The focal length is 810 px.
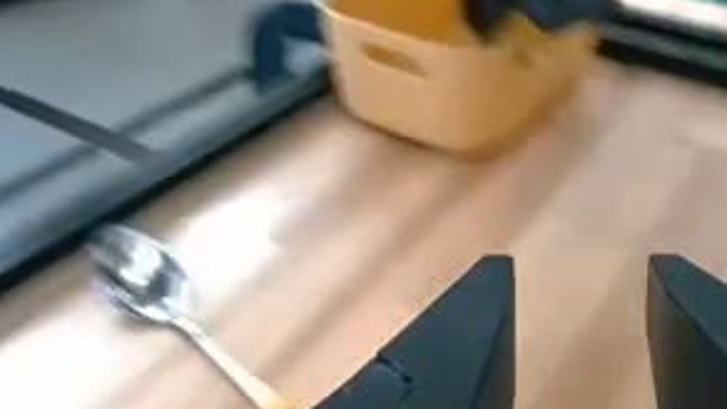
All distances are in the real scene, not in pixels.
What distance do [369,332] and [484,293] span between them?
0.995ft

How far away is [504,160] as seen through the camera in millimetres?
510

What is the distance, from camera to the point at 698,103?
567 millimetres

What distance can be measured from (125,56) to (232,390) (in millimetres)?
2400

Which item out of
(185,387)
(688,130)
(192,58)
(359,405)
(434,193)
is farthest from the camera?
(192,58)

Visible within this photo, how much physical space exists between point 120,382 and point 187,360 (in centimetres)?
2.8

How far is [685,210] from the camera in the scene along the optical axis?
45.8cm

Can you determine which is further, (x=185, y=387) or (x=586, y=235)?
(x=586, y=235)

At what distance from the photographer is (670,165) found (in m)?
0.50

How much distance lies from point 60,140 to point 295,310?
6.368 ft

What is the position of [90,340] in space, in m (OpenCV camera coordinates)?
(-0.120, 0.060, 0.397)

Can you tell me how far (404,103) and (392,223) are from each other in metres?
0.09

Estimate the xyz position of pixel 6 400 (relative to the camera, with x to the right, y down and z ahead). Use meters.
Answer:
(-0.144, 0.080, 0.370)

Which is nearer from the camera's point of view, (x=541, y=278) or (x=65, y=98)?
(x=541, y=278)

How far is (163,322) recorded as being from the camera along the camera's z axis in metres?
0.40

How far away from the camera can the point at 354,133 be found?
544 mm

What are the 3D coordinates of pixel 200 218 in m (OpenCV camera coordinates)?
(-0.087, 0.007, 0.470)

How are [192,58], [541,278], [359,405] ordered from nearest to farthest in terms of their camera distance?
[359,405] < [541,278] < [192,58]

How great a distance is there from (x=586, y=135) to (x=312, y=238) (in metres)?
0.21

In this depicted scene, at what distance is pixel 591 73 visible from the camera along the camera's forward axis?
23.99 inches

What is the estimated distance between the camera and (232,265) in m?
0.44

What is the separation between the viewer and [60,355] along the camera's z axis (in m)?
0.39

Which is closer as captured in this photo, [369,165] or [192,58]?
[369,165]
